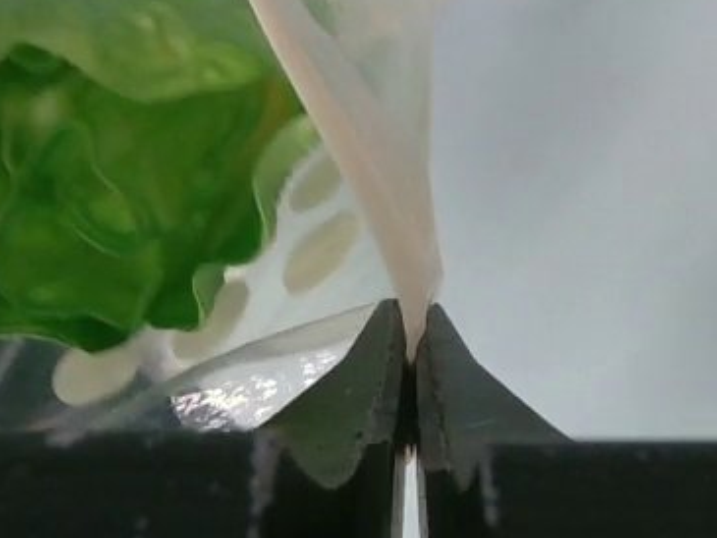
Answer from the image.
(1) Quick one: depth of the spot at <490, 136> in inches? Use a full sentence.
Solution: The spot at <490, 136> sits 15.8 inches from the camera.
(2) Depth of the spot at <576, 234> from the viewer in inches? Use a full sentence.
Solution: From the viewpoint of this photo, the spot at <576, 234> is 15.1 inches away.
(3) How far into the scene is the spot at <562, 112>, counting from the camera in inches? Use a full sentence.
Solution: The distance between the camera and the spot at <562, 112> comes out to 15.2 inches.
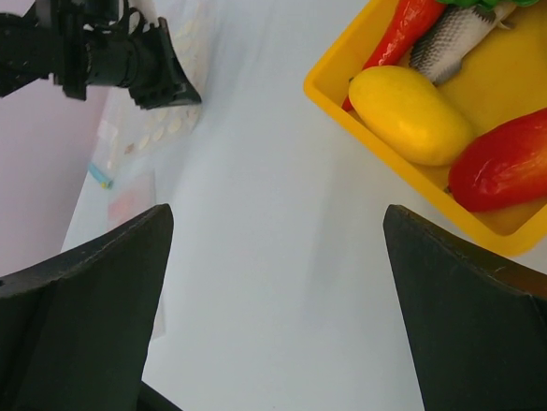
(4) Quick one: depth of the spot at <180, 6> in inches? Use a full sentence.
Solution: The spot at <180, 6> sits 29.9 inches from the camera.
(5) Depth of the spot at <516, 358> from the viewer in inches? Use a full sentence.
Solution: From the viewpoint of this photo, the spot at <516, 358> is 2.6 inches away.
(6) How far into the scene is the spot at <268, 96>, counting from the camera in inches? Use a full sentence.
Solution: The distance between the camera and the spot at <268, 96> comes out to 21.0 inches.
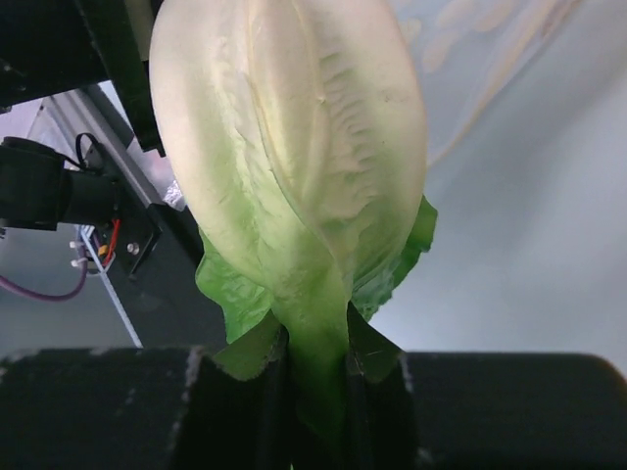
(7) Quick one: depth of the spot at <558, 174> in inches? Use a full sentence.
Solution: The spot at <558, 174> sits 9.3 inches from the camera.
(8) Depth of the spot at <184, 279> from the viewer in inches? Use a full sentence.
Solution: From the viewpoint of this photo, the spot at <184, 279> is 15.7 inches away.
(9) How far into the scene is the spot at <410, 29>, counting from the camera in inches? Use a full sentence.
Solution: The distance between the camera and the spot at <410, 29> comes out to 11.6 inches.
